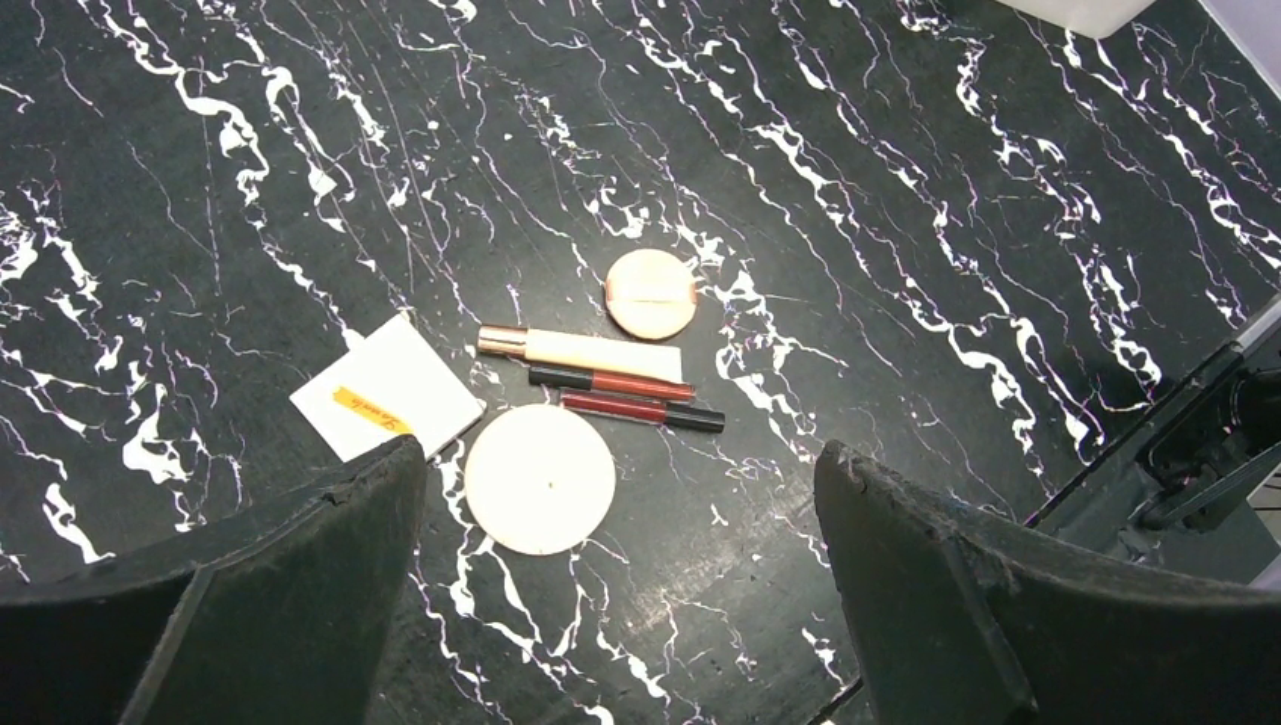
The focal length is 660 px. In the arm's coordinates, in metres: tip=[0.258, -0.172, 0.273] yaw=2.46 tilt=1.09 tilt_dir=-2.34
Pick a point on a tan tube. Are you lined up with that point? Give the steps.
Tan tube: pixel (580, 351)
Spot straight below the gripper: (556, 481)
Offset right in the picture ≈ 0.012 m
Offset up in the picture ≈ 0.078 m
Picture right, in the arm's axes = (cos(yaw), sin(yaw)) = (cos(2.46), sin(2.46)) = (-0.777, 0.630)
Picture up, in the arm's axes = (-sin(yaw), cos(yaw)) = (-0.630, -0.777)
Move = offset right * picture right + offset up * picture up = 0.012 * (-0.777, 0.630) + 0.078 * (-0.630, -0.777) = (-0.058, -0.053) m
Goal = tip + move = (0.258, -0.172) + (-0.058, -0.053) = (0.200, -0.225) m
Distance to move = sqrt((-0.058)^2 + (-0.053)^2) = 0.079 m
Lined up (within 0.02 m)? 0.079 >= 0.02, so no
